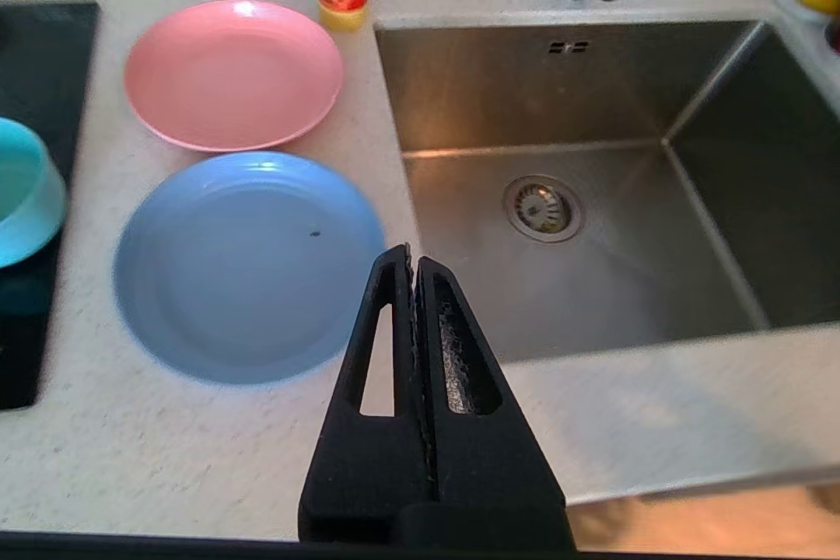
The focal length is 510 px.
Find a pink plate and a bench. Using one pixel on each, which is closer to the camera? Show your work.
Pink plate: at (232, 73), depth ≈ 49.6 cm
Bench: at (170, 467), depth ≈ 34.0 cm
Comparison: 34.0 < 49.6
Closer to the camera: bench
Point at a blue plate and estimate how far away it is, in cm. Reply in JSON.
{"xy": [232, 271], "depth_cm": 39.8}
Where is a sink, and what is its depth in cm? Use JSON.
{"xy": [598, 257], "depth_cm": 69.1}
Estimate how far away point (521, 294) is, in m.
0.657
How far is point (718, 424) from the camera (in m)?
0.371
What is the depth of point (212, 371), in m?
0.350
